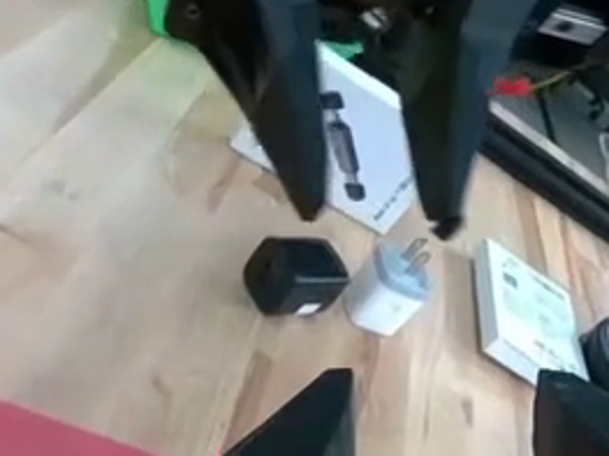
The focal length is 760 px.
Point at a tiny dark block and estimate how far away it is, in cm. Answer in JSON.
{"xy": [295, 276], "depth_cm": 36.3}
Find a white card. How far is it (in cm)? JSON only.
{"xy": [526, 309], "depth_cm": 51.1}
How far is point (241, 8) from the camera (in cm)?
19.1
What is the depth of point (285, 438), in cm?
8.2
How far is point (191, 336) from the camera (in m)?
0.335
